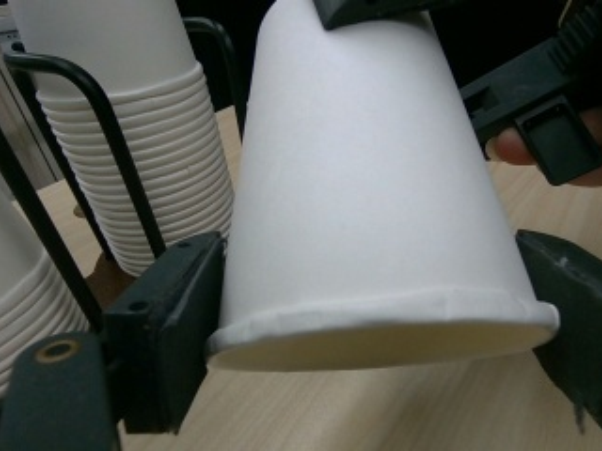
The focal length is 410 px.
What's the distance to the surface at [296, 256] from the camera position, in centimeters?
7.1 centimeters
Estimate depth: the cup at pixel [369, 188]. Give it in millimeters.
65 millimeters
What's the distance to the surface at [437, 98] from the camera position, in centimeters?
8.9 centimeters
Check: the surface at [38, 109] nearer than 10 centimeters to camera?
no
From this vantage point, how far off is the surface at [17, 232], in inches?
6.6 inches
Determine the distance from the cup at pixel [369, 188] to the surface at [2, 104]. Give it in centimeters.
153.6 centimeters
